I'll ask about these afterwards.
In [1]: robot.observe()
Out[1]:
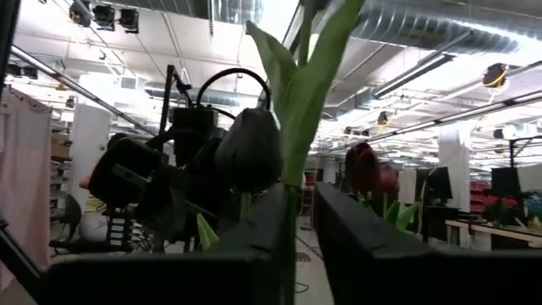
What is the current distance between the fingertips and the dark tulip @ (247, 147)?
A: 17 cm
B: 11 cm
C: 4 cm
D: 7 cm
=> C
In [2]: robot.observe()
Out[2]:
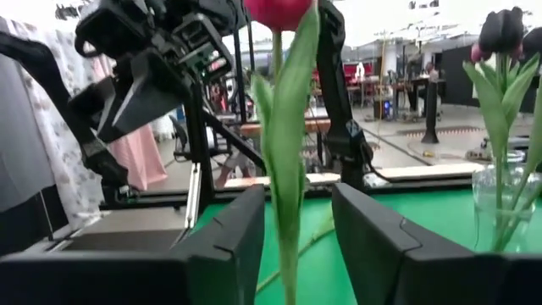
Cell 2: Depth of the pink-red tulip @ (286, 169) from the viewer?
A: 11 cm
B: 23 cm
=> A
